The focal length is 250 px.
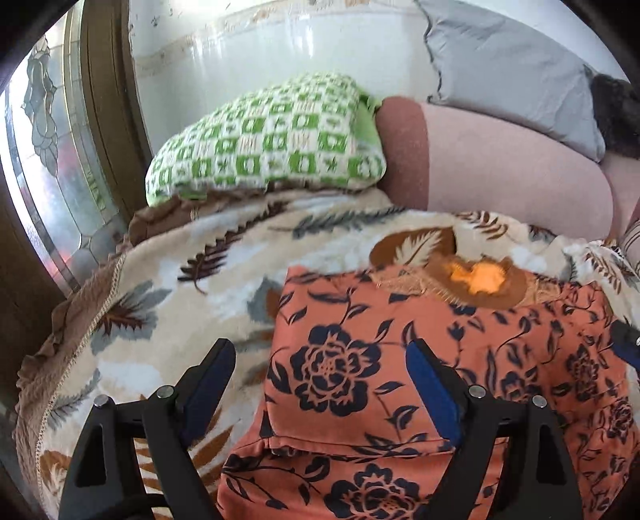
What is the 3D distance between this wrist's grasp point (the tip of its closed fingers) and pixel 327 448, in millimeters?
82

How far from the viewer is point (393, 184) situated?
0.458 metres

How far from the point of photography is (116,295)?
290 mm

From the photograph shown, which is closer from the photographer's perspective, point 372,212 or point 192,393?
point 192,393

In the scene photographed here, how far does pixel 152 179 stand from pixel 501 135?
77.4 cm

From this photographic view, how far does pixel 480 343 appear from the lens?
0.624 feet

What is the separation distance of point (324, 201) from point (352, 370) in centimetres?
28.9

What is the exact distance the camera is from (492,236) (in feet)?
1.127

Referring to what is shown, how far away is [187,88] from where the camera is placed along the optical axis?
2.007 feet

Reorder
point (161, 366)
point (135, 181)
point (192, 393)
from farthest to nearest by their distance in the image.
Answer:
point (135, 181), point (161, 366), point (192, 393)

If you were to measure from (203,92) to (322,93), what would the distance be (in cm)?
57.1

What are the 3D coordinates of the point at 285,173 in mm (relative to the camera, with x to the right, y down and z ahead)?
(-56, -168, 379)

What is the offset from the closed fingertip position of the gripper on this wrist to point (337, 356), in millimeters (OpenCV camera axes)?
(15, 31, 61)

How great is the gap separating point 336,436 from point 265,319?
14.5 cm

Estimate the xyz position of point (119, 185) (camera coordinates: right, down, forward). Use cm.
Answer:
(-72.9, -32.7, 62.8)

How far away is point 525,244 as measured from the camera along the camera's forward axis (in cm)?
32.4

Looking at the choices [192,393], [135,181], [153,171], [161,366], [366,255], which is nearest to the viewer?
[192,393]

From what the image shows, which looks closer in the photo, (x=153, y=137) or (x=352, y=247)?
(x=352, y=247)

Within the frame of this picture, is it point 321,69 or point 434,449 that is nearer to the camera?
point 434,449

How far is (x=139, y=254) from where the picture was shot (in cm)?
31.4

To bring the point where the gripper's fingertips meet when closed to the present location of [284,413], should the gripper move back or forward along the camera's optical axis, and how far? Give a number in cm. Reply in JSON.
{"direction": "forward", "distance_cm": 2.5}

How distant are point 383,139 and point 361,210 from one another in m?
0.185

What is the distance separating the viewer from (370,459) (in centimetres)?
14.1

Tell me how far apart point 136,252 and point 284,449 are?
1.171ft

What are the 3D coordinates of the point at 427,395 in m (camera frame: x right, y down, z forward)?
(0.044, 0.049, 0.084)

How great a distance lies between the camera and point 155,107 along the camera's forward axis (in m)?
0.651

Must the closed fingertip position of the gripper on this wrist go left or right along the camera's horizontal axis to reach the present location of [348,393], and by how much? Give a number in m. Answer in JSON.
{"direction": "right", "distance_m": 0.023}
